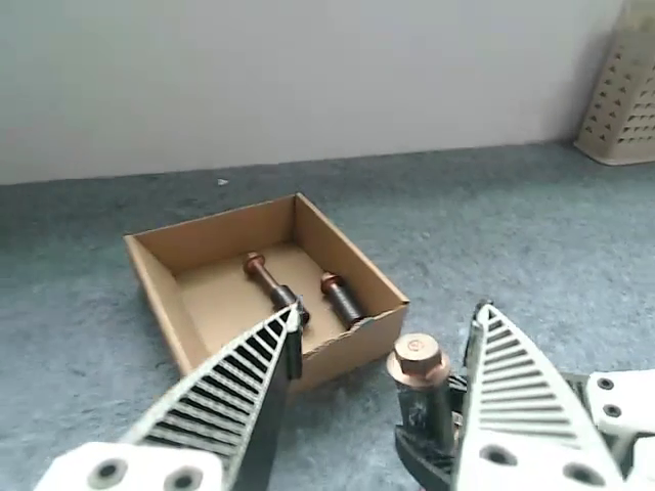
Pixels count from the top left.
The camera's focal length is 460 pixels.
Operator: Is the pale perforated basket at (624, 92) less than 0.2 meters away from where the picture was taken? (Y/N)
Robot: N
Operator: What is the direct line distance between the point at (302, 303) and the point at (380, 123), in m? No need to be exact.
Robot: 0.28
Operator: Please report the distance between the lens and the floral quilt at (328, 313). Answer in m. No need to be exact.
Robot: No floral quilt in view
